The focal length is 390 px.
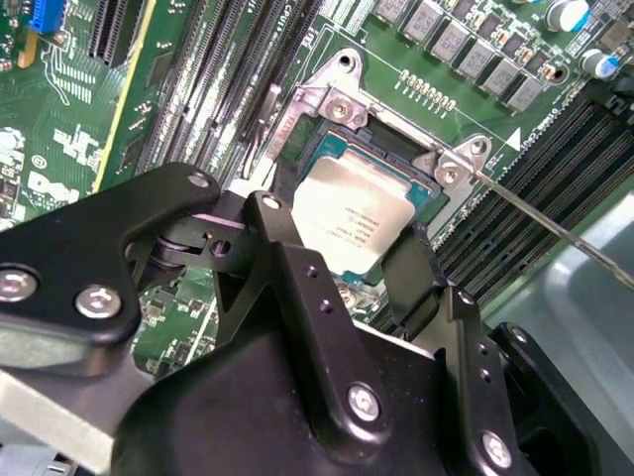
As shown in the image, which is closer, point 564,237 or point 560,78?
point 564,237

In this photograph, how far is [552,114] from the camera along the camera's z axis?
13.4 cm

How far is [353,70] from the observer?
126 mm

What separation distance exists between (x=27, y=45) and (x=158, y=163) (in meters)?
0.050

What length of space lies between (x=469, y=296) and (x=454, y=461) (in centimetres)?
5.5

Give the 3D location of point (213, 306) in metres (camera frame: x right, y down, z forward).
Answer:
(-0.049, 0.034, 0.187)

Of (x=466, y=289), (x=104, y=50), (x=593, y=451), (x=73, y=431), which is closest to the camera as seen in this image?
(x=73, y=431)

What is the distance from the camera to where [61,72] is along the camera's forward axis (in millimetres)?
129

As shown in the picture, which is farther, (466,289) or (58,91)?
(466,289)

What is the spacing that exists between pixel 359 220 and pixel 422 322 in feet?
0.161

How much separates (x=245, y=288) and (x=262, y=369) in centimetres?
3.3

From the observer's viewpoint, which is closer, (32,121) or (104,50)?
(104,50)

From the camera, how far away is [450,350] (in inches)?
3.67

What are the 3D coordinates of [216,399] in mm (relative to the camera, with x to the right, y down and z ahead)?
(-15, 24, 58)

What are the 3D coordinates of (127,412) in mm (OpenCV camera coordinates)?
(-28, 27, 58)

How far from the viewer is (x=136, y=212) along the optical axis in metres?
0.083

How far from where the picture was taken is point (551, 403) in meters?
0.095

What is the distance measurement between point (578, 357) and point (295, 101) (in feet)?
0.452

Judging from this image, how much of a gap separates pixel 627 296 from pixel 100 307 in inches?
6.47

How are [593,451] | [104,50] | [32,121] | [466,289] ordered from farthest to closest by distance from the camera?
[466,289] > [32,121] > [104,50] > [593,451]

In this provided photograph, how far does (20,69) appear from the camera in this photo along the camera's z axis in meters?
0.129

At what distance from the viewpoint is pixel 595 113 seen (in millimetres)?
132

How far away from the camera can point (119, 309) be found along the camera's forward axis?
0.062 m
